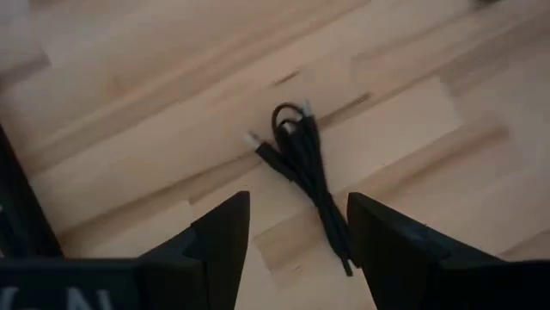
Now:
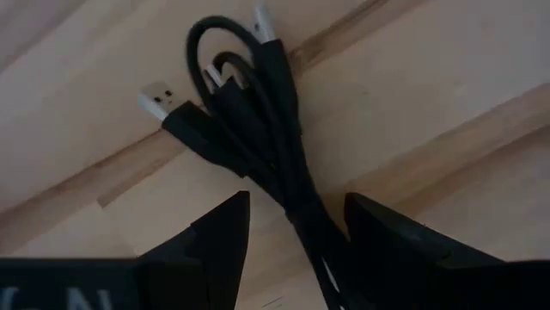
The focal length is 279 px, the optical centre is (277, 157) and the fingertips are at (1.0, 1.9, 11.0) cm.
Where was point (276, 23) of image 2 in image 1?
[312, 107]
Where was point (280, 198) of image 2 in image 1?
[313, 195]
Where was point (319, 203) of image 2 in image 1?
[331, 200]
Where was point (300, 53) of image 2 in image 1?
[321, 121]
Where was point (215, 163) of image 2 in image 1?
[279, 171]
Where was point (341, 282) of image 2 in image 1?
[349, 250]
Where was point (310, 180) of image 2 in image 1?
[325, 185]
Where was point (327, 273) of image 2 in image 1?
[340, 242]
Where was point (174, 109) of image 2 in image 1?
[262, 143]
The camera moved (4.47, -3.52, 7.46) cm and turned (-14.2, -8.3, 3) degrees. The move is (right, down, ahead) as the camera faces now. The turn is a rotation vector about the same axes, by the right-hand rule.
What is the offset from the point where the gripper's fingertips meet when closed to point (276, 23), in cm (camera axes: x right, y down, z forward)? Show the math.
Match in image 1: (312, 107)
Lens distortion: small
Corrected for the turn = (312, 107) rotated by (14.2, 8.3, -3) degrees = (354, 25)
Parallax in x = 354 - 276 = 78 px
Pixels from centre = 354 - 277 = 77 px
Depth = (focal length * move right - pixels from centre * move ahead) / parallax = (279 * 4.47 - 77 * 7.46) / 78 = (1247.13 - 574.42) / 78 = 672.71 / 78 = 8.6 cm
Right of the camera = (x - centre x) * depth / focal length = (276 - 277) * 8.6 / 279 = 0.0 cm
Down from the camera = (y - centre y) * depth / focal length = (23 - 157) * 8.6 / 279 = -4.1 cm
From the fingertips = (right, down, depth) - fingertips = (0.0, -4.1, 8.6) - (1.0, 1.9, 11.0) = (-1.0, -6.0, -2.4) cm
If I closed now, would that point be between the fingertips? no
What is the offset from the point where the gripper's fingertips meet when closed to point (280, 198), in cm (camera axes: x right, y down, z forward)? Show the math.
Match in image 1: (313, 195)
Lens distortion: small
Corrected for the turn = (313, 195) rotated by (14.2, 8.3, -3) degrees = (355, 122)
Parallax in y = 122 - 198 = -76 px
Pixels from centre = 122 - 157 = -35 px
Depth = (focal length * move down - pixels from centre * move ahead) / parallax = (279 * (-3.52) - (-35) * 7.46) / (-76) = (-982.08 - (-261.1)) / (-76) = -720.98 / (-76) = 9.5 cm
Right of the camera = (x - centre x) * depth / focal length = (280 - 277) * 9.5 / 279 = 0.1 cm
Down from the camera = (y - centre y) * depth / focal length = (198 - 157) * 9.5 / 279 = 1.4 cm
From the fingertips = (right, down, depth) - fingertips = (0.1, 1.4, 9.5) - (1.0, 1.9, 11.0) = (-0.9, -0.5, -1.5) cm
If I closed now, would that point be between the fingertips? yes
